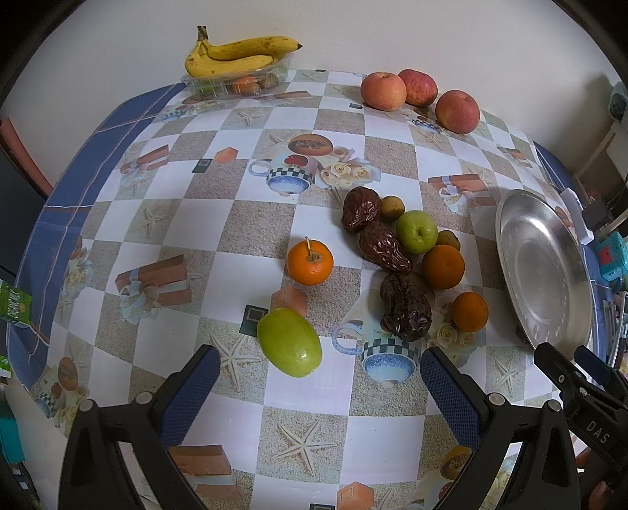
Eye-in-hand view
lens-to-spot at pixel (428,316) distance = 6.5 inches
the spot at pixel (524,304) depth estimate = 7.9 inches
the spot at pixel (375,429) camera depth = 6.3 inches
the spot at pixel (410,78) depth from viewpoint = 11.0 inches
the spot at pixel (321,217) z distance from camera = 8.9 inches
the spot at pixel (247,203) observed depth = 9.1 inches
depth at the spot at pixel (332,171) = 9.8 inches
